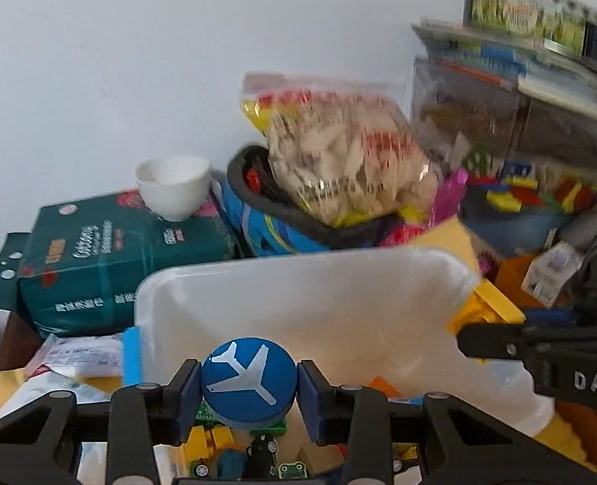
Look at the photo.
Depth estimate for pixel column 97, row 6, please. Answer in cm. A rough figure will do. 41 cm
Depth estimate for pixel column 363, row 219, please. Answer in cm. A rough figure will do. 52 cm
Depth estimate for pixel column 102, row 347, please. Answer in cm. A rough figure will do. 36 cm
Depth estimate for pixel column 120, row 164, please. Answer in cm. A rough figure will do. 54 cm
